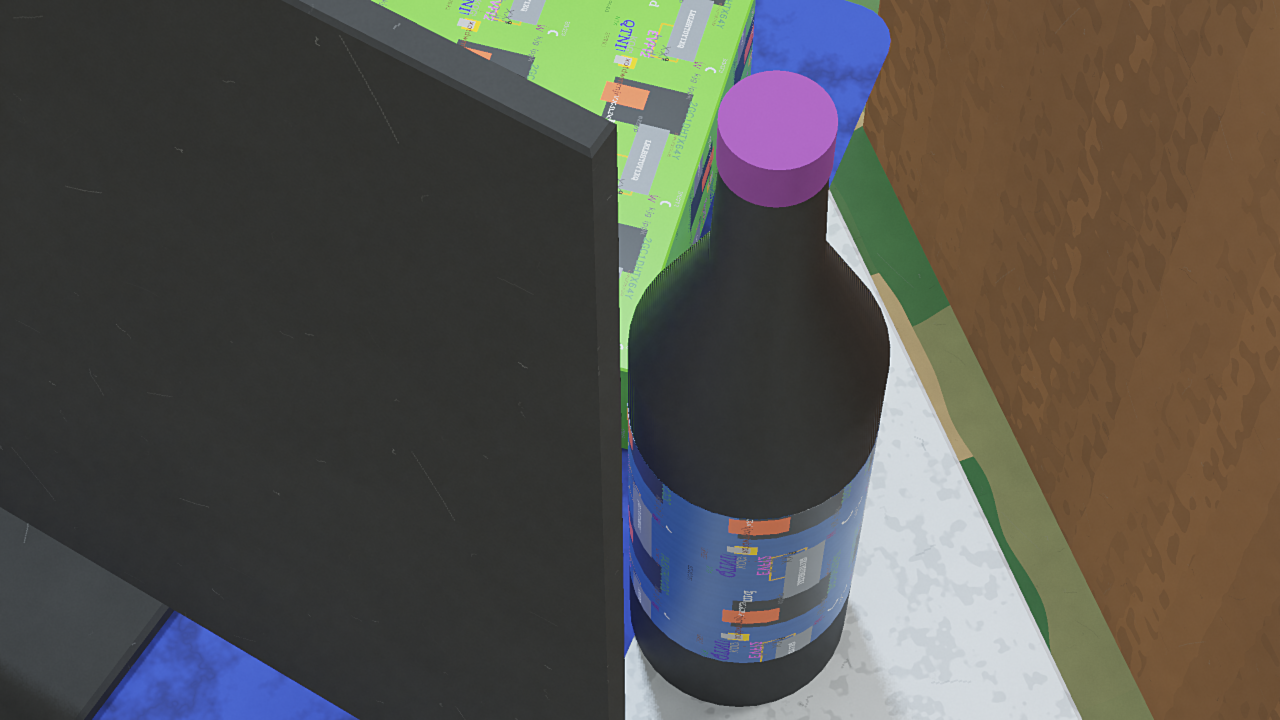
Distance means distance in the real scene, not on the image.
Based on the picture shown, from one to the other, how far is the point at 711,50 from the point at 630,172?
2.42 inches

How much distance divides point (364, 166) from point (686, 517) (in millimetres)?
307

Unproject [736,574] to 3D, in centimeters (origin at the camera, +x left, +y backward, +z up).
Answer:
(-3.0, -78.0, -6.6)

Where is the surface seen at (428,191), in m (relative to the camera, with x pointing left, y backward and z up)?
(0.039, -0.463, 0.031)

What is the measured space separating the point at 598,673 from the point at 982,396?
40.54 inches

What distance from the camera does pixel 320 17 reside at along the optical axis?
1.423ft

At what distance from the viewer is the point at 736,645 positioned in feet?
2.719

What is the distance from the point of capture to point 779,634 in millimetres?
824

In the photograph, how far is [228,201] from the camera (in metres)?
0.517

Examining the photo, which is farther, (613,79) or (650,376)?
(613,79)

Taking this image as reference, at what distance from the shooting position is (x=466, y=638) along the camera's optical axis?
655 millimetres

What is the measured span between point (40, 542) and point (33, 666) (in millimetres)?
47

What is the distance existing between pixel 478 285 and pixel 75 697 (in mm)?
437

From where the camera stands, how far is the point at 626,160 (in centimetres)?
91.4

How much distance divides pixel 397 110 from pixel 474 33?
50.4 cm

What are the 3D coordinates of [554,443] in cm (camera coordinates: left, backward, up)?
(1.8, -52.3, -1.7)

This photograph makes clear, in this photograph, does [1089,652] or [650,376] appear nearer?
[650,376]

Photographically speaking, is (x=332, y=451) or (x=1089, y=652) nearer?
(x=332, y=451)

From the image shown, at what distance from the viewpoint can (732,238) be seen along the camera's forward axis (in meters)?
0.660

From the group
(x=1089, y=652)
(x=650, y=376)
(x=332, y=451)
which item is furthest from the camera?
(x=1089, y=652)

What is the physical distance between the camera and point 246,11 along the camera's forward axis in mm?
446

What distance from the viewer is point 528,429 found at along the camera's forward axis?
52.5 centimetres

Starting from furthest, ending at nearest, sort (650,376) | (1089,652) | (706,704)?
(1089,652) → (706,704) → (650,376)
